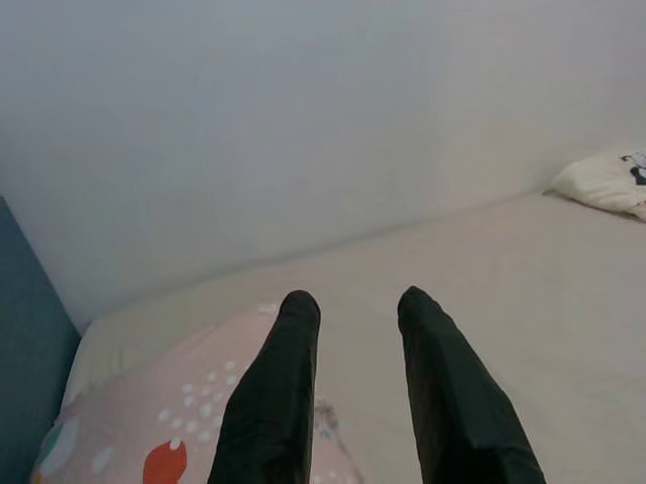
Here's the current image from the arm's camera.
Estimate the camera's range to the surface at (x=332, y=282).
Approximately 34.4 inches.

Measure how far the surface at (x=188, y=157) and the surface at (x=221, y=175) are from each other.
Approximately 2.9 inches.

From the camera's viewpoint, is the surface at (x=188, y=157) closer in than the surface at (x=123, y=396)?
No.

